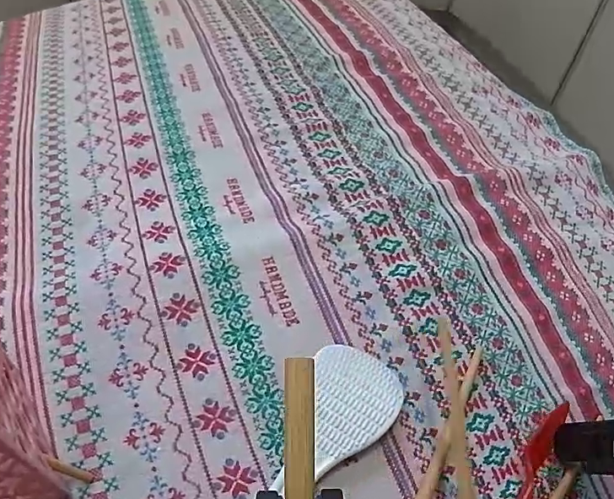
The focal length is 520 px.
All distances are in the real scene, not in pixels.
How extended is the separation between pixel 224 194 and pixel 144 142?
0.242ft

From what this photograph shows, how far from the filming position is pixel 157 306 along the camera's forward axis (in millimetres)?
244

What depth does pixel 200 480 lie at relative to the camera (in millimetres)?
194

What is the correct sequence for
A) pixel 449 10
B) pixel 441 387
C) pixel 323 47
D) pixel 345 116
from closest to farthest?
pixel 441 387 < pixel 345 116 < pixel 323 47 < pixel 449 10

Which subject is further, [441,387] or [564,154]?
[564,154]

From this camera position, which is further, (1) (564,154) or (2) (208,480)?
(1) (564,154)

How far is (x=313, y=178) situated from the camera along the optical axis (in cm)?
32.3

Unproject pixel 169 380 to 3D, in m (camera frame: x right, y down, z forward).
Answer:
(-0.062, 0.057, 0.221)

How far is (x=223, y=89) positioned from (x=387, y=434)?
27.3 centimetres

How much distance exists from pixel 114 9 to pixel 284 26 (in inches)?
6.73

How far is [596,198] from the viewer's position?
0.350 meters

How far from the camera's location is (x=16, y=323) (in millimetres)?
226

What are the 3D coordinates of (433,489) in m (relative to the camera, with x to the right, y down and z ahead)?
(0.056, 0.102, 0.203)

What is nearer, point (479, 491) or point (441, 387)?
point (479, 491)

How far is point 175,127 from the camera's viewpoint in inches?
13.46

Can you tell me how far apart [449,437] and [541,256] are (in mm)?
142

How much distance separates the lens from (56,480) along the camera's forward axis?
16.6cm

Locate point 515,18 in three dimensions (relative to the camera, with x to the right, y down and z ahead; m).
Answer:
(0.418, -0.501, 0.940)

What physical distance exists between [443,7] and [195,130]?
3.319 ft

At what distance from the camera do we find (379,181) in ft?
1.065

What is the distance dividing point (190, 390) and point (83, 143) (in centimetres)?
19.9

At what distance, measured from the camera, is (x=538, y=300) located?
28.0cm

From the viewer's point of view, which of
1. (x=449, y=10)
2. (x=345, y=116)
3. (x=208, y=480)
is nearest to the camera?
(x=208, y=480)
